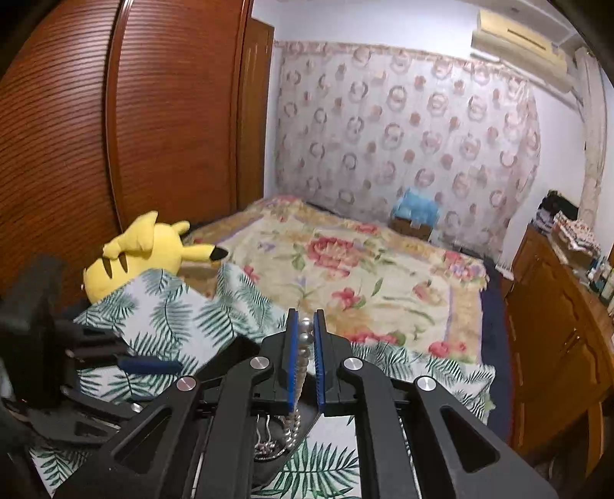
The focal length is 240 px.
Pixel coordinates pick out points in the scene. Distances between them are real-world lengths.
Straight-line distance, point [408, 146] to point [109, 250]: 1927mm.
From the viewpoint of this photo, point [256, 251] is 1023mm away.
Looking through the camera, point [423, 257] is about 1080mm away.
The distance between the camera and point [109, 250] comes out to 547mm.
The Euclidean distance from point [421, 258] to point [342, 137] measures 1251mm.
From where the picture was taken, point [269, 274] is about 891mm away.
